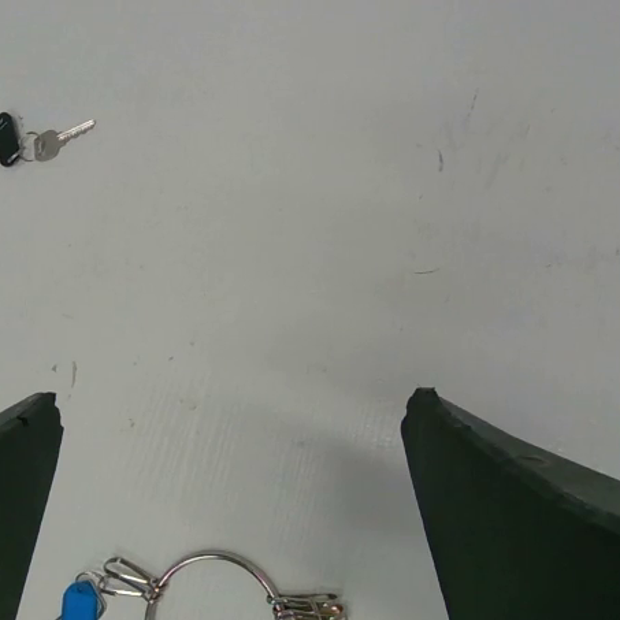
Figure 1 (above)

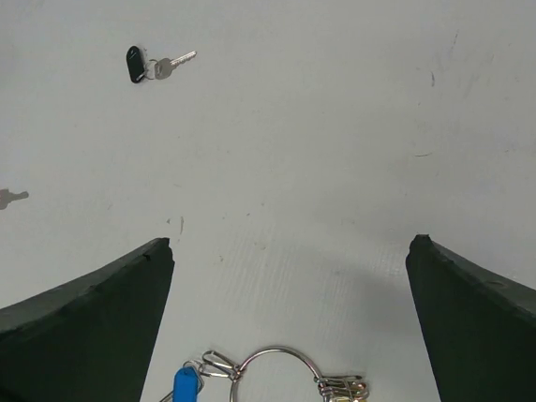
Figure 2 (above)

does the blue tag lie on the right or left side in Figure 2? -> left
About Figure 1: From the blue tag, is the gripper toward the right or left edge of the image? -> right
